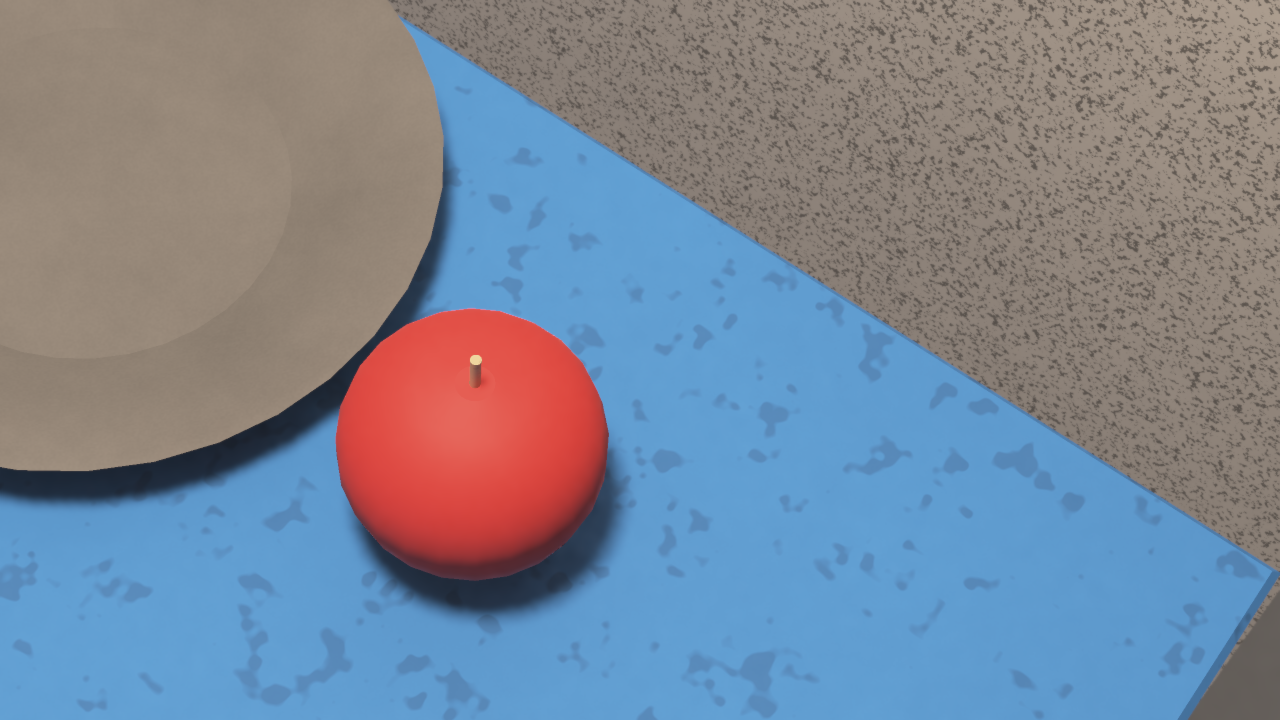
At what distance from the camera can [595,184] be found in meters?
0.633

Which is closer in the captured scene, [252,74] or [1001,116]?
[252,74]

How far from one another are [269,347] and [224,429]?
2.7 centimetres

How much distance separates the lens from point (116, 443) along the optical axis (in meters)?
0.568

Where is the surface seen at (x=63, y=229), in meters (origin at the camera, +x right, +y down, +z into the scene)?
(-0.140, -0.032, 0.610)

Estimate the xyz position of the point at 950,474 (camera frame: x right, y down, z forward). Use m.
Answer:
(0.074, 0.027, 0.600)

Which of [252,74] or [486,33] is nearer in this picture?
[252,74]

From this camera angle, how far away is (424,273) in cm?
61.6

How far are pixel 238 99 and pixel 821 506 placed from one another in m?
0.179

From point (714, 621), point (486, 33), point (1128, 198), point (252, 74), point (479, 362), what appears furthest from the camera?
point (486, 33)

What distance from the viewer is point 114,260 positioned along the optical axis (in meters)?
0.607

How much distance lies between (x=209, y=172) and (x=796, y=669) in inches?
7.47

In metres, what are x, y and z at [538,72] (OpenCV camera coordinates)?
(-0.039, -0.112, 0.978)

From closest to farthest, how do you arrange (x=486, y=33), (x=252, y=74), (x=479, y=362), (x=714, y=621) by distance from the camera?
(x=479, y=362)
(x=714, y=621)
(x=252, y=74)
(x=486, y=33)

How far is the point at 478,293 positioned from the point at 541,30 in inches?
14.05

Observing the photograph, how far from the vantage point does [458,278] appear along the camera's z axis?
61.6cm

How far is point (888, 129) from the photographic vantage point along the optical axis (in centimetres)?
86.6

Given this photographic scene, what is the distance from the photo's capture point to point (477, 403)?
1.759ft

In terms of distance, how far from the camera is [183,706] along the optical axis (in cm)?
55.7

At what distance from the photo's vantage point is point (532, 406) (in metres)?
0.539

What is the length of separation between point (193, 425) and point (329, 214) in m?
0.069

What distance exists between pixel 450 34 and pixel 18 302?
0.421 meters
